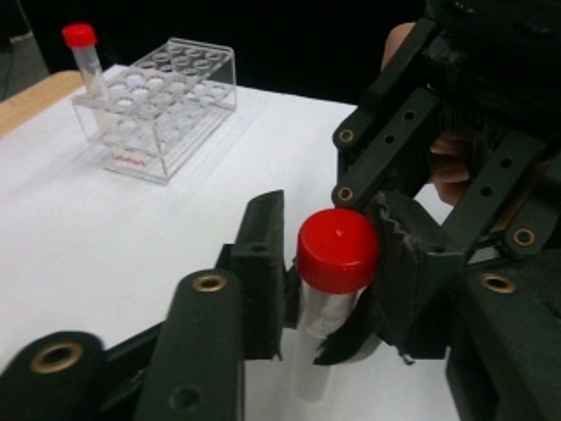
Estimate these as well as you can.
Give the depth of the spot at 535,123 relative to the camera. Use inches. Tell me briefly.
4.2 inches from the camera.
With the spot at 456,255 as zero, what's the depth of the spot at 502,146? Use inches. Tell me briefly.
Close to 1.6 inches.
Farther one, the spot at 349,193 or the spot at 319,278? Tell me briefly.
The spot at 349,193, by depth.
Checking: how far is the red cap at 339,251 from my camera right now? Use inches. Tell me briefly.
Looks like 3.4 inches.
What depth does the camera see the spot at 49,109 at? Use inches. Tell me briefly.
Close to 18.1 inches.
What's the distance to the spot at 195,230 from the camera position? Use inches. Tell me briefly.
Maybe 12.5 inches.
